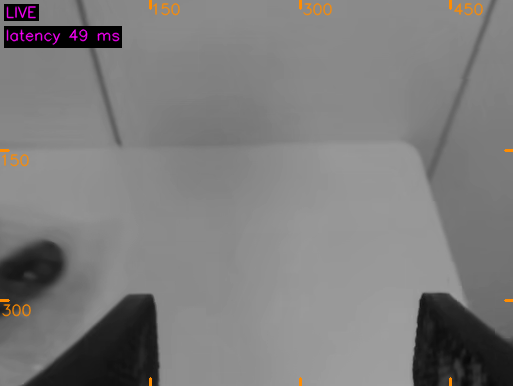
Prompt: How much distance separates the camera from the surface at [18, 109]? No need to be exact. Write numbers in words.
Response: Fifty-seven centimetres

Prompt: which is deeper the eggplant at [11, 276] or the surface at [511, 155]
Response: The surface at [511, 155]

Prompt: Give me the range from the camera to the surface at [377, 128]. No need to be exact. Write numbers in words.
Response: Sixty-two centimetres

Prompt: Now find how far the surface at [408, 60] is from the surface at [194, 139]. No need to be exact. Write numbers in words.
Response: Twenty-eight centimetres

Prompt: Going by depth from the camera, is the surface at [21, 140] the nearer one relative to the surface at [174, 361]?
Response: No

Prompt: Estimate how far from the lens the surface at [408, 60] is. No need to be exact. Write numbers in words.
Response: Fifty-four centimetres

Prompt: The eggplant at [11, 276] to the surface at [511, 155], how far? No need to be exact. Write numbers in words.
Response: Sixty-three centimetres

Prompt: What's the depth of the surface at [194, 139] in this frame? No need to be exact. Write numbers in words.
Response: Sixty-two centimetres

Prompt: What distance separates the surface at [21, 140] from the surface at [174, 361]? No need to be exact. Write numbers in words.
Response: Thirty-five centimetres

